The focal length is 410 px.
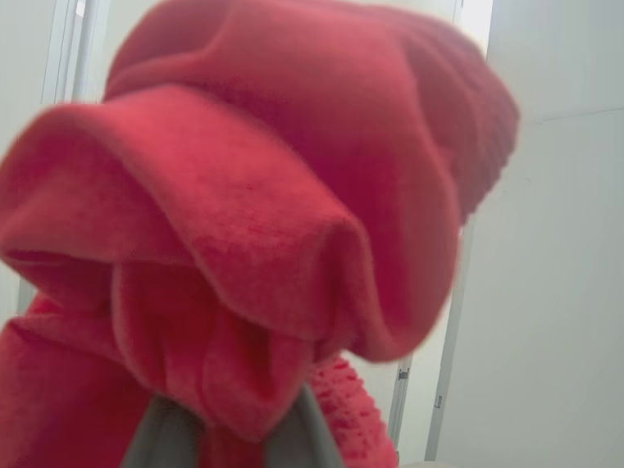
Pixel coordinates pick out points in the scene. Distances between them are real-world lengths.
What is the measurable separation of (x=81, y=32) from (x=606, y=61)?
89.8cm

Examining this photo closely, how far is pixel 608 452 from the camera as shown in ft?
2.407

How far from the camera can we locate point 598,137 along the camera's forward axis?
0.810m

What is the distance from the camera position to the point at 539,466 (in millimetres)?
798

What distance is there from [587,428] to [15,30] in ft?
3.606

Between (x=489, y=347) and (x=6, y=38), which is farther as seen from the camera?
(x=489, y=347)

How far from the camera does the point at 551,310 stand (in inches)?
32.49

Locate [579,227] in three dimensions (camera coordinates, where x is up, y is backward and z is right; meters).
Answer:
(0.011, -0.807, 0.454)

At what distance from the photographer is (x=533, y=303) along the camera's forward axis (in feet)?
2.767

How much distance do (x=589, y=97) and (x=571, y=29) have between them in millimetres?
146

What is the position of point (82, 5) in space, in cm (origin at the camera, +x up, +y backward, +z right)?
(35.2, -56.1, -34.7)

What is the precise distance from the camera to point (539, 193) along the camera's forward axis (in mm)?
860

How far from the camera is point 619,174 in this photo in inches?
30.89

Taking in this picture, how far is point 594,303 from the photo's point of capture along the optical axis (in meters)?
0.783

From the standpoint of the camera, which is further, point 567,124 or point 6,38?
point 567,124

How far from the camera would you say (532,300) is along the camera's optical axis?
2.777 ft

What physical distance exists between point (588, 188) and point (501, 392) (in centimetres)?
40.3

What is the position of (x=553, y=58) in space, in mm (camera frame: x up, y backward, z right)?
(335, -877, 452)

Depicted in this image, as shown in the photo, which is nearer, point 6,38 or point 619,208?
point 6,38

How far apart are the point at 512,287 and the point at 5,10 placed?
981 millimetres

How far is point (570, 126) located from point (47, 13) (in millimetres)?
912
